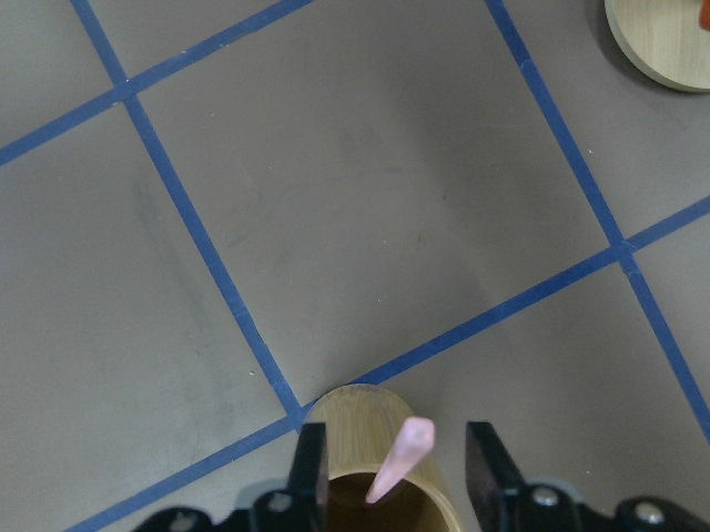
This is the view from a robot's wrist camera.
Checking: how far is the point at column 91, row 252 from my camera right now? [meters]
0.33 meters.
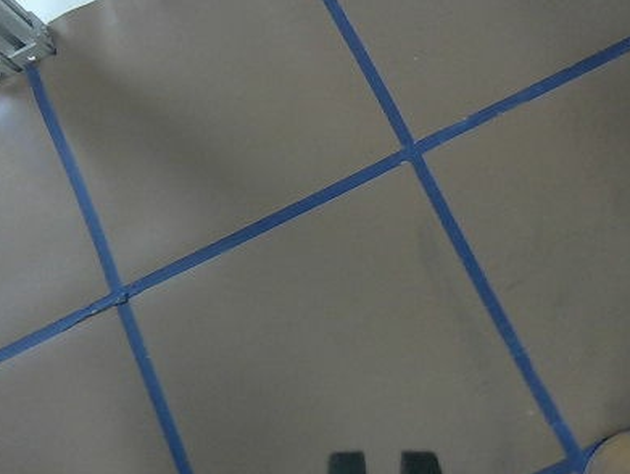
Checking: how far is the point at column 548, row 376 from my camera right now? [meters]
0.50 meters.
